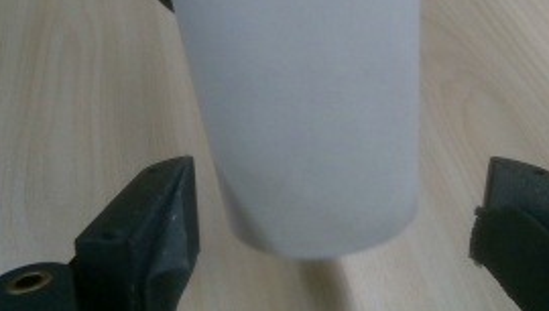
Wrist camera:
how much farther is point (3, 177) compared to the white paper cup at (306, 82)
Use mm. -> 90 millimeters
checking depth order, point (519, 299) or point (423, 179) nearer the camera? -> point (519, 299)
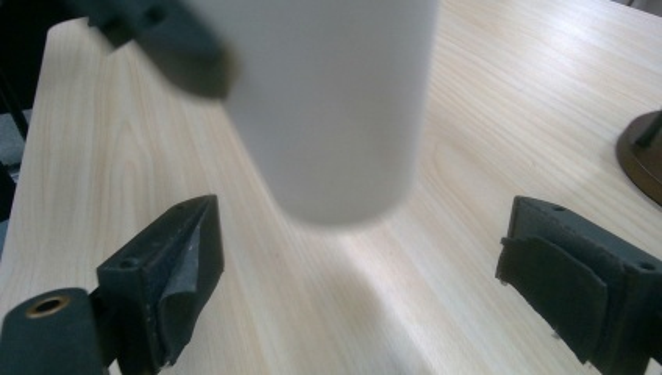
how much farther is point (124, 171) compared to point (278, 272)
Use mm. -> 51 millimeters
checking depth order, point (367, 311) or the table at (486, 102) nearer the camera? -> point (367, 311)
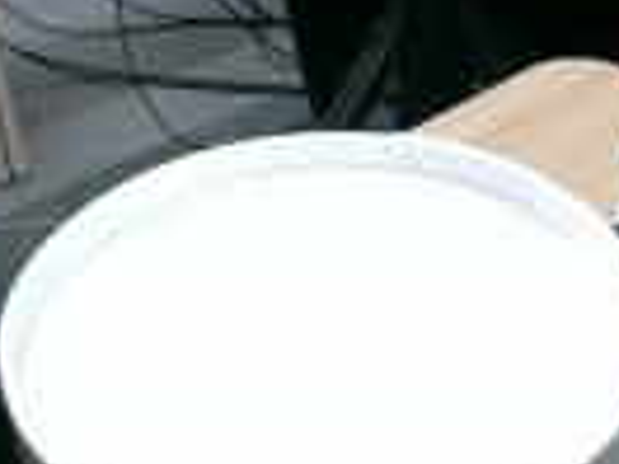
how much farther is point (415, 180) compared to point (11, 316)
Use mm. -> 23 millimeters
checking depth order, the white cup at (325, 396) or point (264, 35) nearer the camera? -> the white cup at (325, 396)
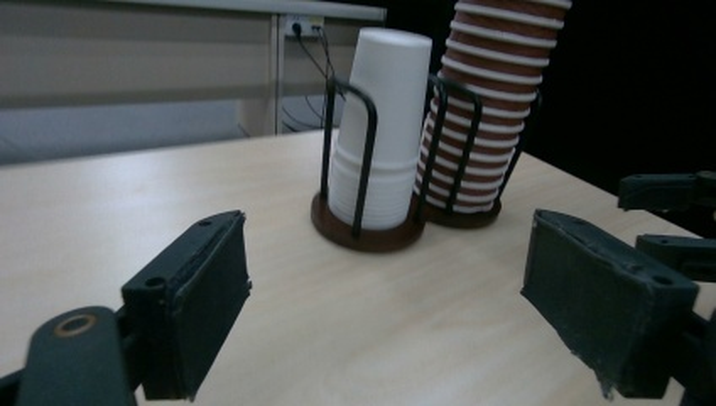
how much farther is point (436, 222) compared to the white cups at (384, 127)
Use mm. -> 79 millimeters
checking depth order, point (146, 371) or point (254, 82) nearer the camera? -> point (146, 371)
